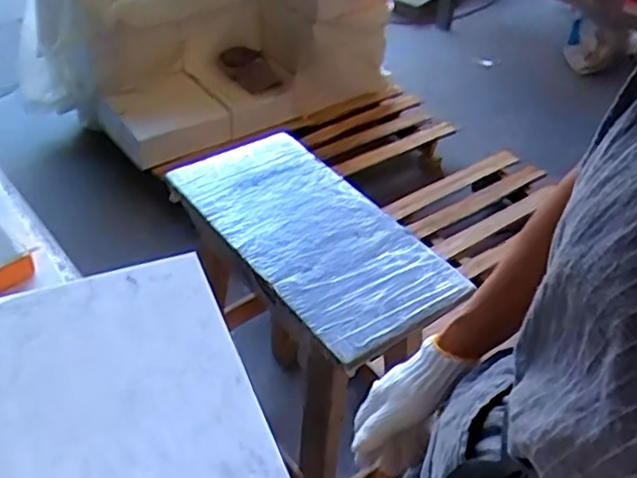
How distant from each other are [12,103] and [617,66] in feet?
6.887

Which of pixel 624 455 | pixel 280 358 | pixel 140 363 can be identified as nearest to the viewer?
pixel 624 455

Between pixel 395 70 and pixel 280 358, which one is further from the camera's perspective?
pixel 395 70

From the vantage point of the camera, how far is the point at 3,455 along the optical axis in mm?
524

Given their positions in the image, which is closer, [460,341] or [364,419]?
[460,341]

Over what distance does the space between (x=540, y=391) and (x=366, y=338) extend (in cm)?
54.9

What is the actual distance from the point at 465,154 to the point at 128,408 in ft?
5.546

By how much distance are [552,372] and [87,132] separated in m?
1.829

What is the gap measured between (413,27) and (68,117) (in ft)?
4.390

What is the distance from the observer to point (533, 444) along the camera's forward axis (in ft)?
0.930

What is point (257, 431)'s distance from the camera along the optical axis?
549mm

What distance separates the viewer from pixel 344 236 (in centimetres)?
99.4

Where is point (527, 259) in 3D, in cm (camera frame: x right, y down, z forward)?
(17.2, 1.7, 52.6)

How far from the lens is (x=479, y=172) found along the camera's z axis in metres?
1.931

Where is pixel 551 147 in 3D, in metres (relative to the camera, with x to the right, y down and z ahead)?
(0.751, -0.295, 2.067)

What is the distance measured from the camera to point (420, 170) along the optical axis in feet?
6.622

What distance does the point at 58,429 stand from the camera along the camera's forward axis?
0.546 m

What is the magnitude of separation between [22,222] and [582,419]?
0.685 m

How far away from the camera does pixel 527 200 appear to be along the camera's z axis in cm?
183.9

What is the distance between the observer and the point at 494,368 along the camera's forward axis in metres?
0.485

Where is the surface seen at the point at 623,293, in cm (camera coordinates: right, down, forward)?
(10.9, 2.0, 22.8)

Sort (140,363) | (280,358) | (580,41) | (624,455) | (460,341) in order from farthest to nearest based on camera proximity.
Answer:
(580,41) > (280,358) > (140,363) > (460,341) > (624,455)

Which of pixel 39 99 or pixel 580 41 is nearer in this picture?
pixel 39 99
